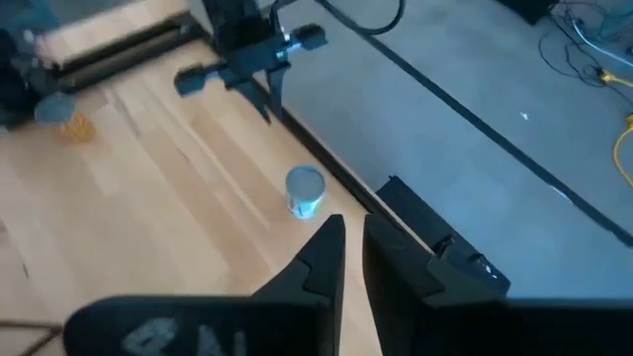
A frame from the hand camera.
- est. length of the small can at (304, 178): 0.095 m.
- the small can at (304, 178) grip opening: 0.059 m.
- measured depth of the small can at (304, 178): 0.516 m.
